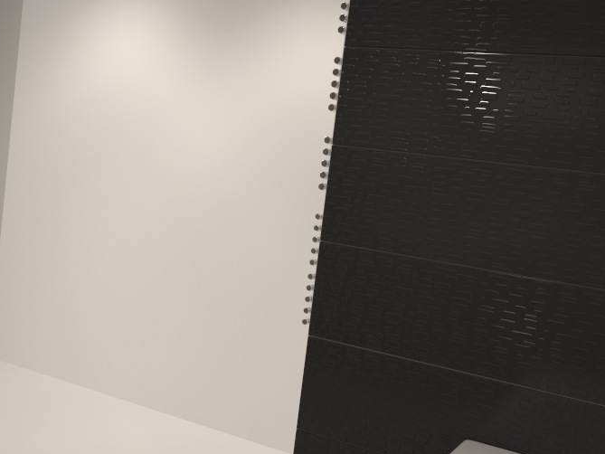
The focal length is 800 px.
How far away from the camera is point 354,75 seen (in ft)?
7.45

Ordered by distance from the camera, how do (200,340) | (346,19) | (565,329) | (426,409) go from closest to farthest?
(565,329) → (426,409) → (346,19) → (200,340)

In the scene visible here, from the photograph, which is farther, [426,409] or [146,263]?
[146,263]

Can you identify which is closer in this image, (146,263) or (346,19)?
(346,19)

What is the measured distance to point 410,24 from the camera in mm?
2196

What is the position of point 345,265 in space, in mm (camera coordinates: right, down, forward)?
(123, 109, 2295)

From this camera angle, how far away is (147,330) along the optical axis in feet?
13.4

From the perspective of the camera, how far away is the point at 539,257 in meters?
2.06

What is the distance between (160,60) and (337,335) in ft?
7.28

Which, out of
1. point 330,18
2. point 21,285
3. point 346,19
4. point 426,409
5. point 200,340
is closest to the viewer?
point 426,409

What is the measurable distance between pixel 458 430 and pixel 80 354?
268 centimetres

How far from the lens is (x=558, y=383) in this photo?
205cm

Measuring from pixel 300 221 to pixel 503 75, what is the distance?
1.72 meters

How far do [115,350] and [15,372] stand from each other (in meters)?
0.66

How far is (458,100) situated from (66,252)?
9.20 feet

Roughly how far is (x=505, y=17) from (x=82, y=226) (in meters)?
2.83

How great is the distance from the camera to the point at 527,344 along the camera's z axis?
2.08m

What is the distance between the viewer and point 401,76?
2211 mm

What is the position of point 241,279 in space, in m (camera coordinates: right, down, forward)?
(-0.29, 0.25, 3.83)

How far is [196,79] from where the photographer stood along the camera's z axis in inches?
154

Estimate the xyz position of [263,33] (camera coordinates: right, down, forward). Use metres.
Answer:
(-0.18, -0.91, 3.75)

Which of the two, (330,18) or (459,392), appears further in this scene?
(330,18)

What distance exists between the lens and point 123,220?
4.14 metres
